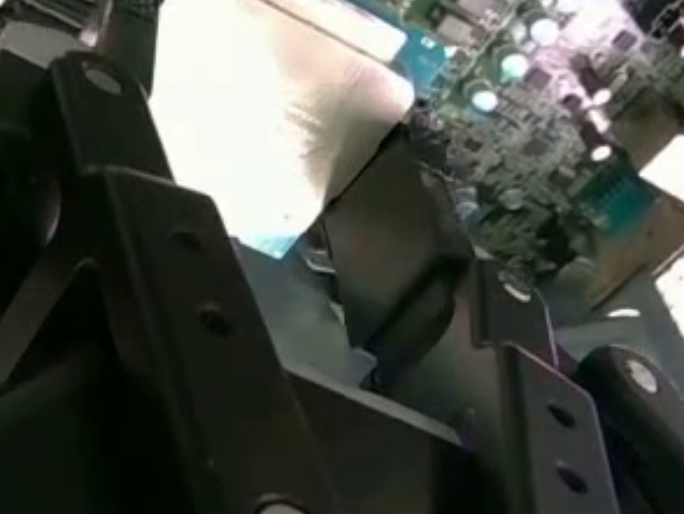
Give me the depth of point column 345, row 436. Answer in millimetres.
Close to 88 millimetres.
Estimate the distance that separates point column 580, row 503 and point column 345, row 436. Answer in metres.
roughly 0.021 metres
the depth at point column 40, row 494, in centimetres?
Depth: 6.4 centimetres.
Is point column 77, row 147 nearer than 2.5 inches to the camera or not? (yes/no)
No.
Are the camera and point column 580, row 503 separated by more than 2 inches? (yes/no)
Yes.
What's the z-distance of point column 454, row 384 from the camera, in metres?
It's about 0.110 metres away.
